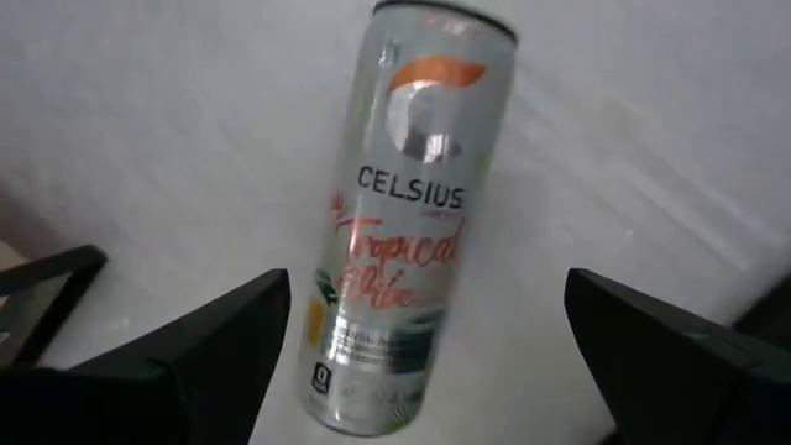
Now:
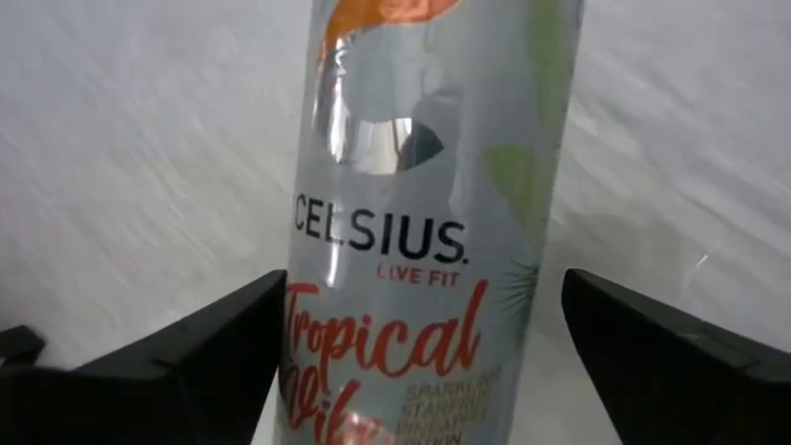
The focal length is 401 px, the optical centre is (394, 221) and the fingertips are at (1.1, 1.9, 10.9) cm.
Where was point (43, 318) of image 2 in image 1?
[104, 241]
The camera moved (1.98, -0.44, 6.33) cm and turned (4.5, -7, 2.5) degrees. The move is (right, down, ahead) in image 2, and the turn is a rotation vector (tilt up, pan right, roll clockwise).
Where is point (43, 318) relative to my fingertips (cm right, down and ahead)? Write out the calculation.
In image 1: (104, 241)
Lens distortion: small
With the camera's turn undone = (104, 241) rotated by (-4.5, 7, -2.5) degrees = (173, 281)
Shift in x = 173 - 43 = 130 px
Pixels from centre = 173 - 394 = -221 px
Depth = (focal length * move right - pixels from centre * move ahead) / shift = (401 * 1.98 - (-221) * 6.33) / 130 = (793.98 - (-1398.93)) / 130 = 2192.91 / 130 = 16.9 cm
Right of the camera: about -15.0 cm
Down from the camera: about 4.1 cm
Offset = (right, down, depth) - fingertips = (-15.0, 4.1, 16.9) - (1.1, 1.9, 10.9) = (-16.1, 2.2, 6.0) cm
If I closed now, would that point be between the fingertips? no
